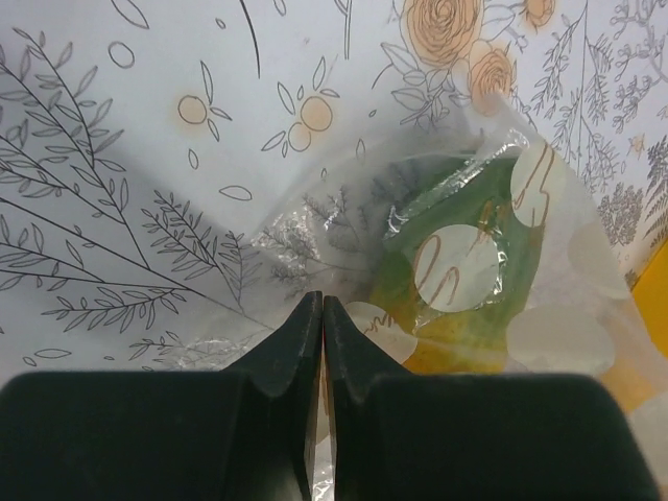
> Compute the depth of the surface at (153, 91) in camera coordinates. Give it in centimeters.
Its depth is about 11.5 cm.
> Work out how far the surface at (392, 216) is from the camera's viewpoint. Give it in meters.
Estimated at 0.176 m.
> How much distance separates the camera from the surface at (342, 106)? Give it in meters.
Roughly 0.146 m from the viewpoint.
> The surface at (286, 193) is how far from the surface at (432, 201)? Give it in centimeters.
About 6.3 cm apart.
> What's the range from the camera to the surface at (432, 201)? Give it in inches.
Somewhere near 6.7 in.
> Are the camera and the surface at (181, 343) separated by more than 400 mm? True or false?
False
